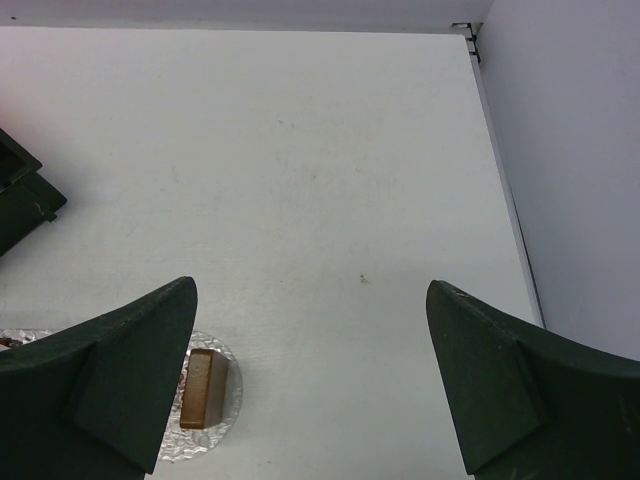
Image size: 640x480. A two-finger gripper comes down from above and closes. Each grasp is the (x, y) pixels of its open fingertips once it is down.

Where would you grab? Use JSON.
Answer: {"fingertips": [[181, 387], [230, 390]]}

